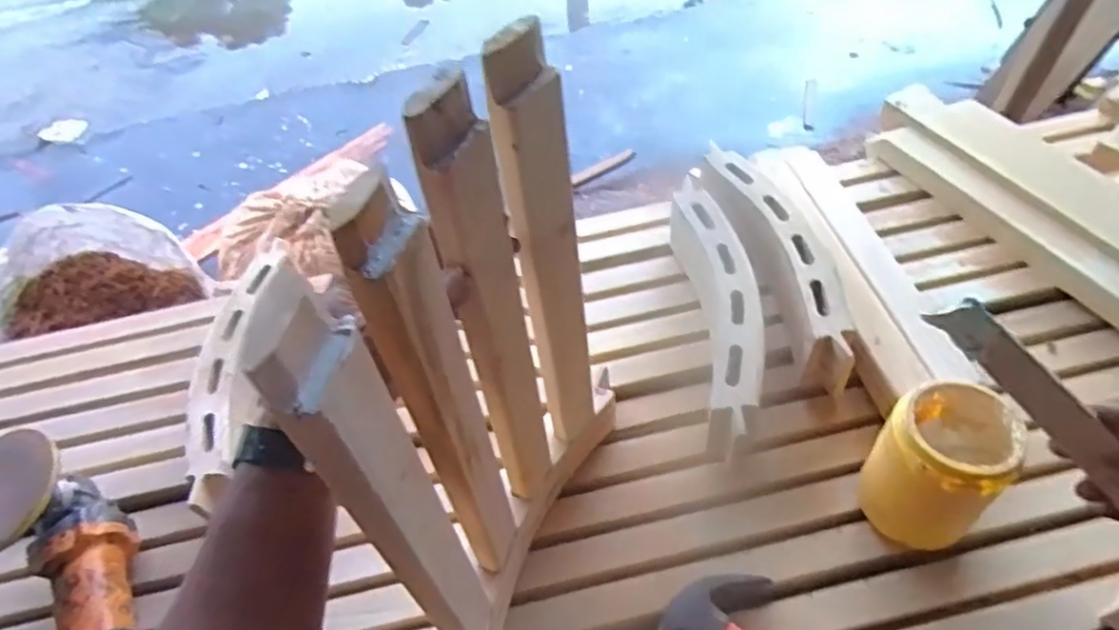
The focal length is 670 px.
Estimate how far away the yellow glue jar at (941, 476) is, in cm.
57.2
